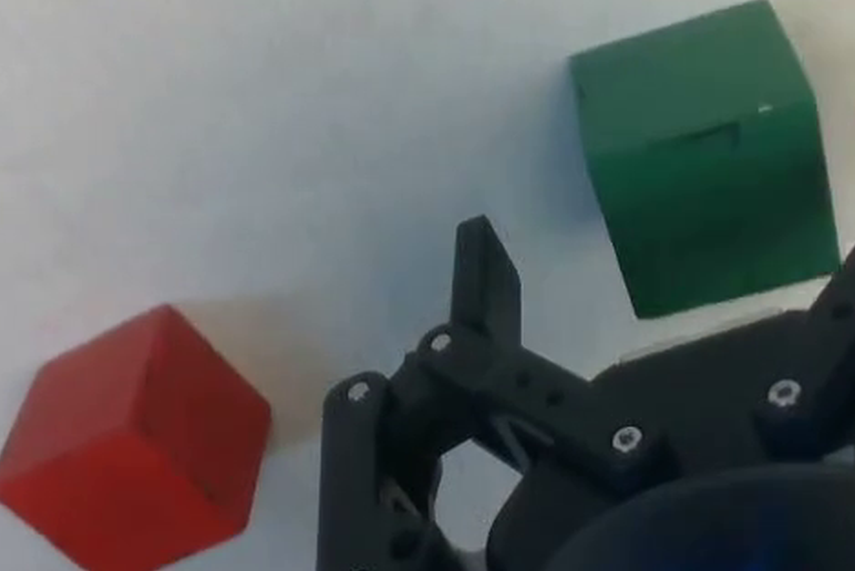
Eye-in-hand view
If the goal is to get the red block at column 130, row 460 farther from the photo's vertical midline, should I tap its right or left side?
right
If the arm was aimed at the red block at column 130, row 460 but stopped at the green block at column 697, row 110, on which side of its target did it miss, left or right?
right
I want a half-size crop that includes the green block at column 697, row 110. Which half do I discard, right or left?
left
